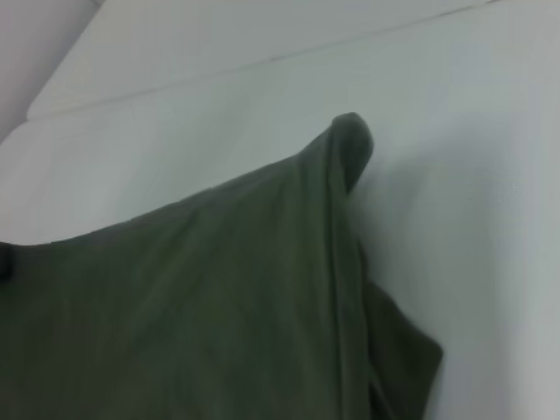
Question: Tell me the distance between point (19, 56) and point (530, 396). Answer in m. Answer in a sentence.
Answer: From point (19, 56) to point (530, 396) it is 0.799 m.

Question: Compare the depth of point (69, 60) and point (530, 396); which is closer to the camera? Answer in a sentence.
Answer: In the comparison between point (69, 60) and point (530, 396), the closer to the camera is point (530, 396).

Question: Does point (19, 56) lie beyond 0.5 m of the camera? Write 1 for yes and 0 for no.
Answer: 1

